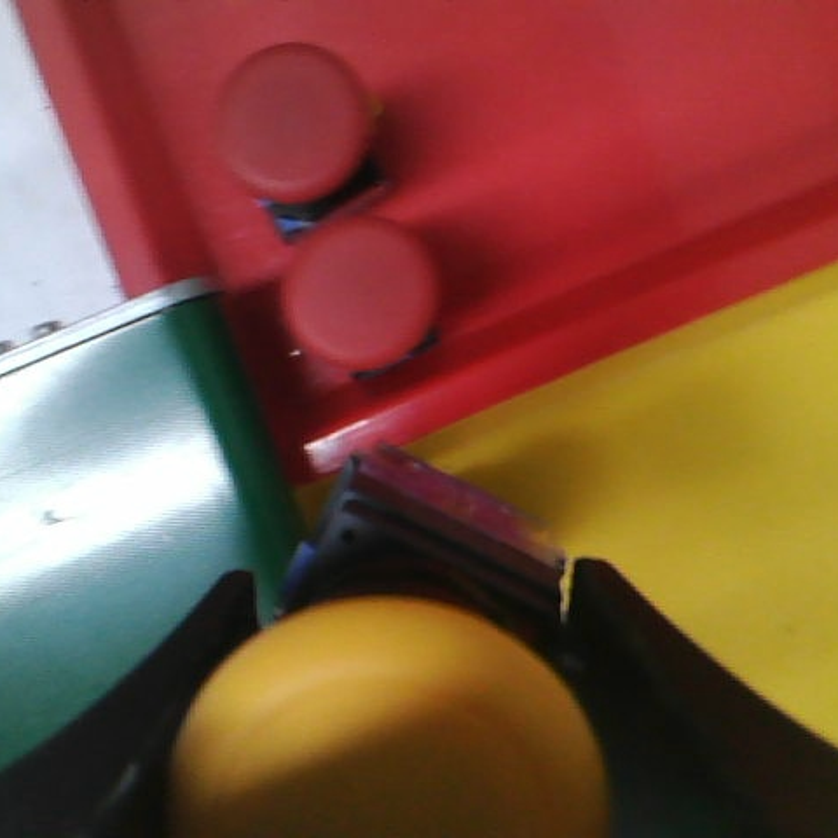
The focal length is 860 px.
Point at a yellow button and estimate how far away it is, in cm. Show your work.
Position in the image: (391, 716)
Endpoints: (189, 717), (583, 717)
Apparent size = 583 - 189 = 394 px
Actual size ≈ 3.5 cm
Distance from the camera = focal length * actual size / apparent size = 860 * 3.5 / 394 = 7.6 cm
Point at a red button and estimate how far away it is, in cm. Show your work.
Position in the image: (295, 117)
Endpoints: (297, 44), (297, 201)
Apparent size = 201 - 44 = 157 px
Actual size ≈ 3.8 cm
Distance from the camera = focal length * actual size / apparent size = 860 * 3.8 / 157 = 20.8 cm
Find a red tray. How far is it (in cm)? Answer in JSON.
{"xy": [613, 170], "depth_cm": 28.4}
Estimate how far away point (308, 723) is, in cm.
7.5
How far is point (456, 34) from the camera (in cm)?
28.3
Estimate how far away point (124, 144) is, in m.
0.263
